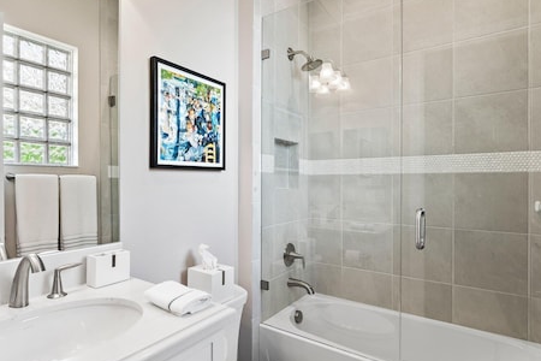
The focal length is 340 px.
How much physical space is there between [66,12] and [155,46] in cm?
38

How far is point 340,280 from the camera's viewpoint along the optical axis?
89.0 inches

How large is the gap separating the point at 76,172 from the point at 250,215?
3.36ft

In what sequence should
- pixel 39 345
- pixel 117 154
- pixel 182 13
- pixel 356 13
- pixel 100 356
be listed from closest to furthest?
pixel 100 356 < pixel 39 345 < pixel 117 154 < pixel 182 13 < pixel 356 13

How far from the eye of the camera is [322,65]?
7.27 ft

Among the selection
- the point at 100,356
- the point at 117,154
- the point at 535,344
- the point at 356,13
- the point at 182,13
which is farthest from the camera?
the point at 356,13

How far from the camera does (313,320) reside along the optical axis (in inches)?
80.8

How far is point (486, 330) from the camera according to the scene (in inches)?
76.6

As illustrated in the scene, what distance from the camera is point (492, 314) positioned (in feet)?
6.36

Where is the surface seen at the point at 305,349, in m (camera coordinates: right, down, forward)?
(0.17, 0.87, 1.78)

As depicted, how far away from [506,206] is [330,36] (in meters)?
1.40

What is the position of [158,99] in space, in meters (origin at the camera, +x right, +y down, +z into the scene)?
(-0.48, -0.34, 1.37)

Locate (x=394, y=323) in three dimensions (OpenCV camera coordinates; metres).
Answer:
(0.68, 0.79, 1.96)

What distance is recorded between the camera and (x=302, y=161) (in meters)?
2.24

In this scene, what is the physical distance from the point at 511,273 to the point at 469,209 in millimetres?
366

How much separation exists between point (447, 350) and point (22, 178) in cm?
211

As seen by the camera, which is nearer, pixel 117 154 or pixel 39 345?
pixel 39 345

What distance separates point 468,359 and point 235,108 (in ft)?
5.88

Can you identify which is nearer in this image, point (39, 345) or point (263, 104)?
point (39, 345)

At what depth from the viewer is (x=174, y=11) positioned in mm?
1475

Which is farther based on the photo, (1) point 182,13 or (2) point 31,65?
(1) point 182,13

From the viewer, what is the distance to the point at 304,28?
7.18ft

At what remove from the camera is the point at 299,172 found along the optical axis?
7.34 feet
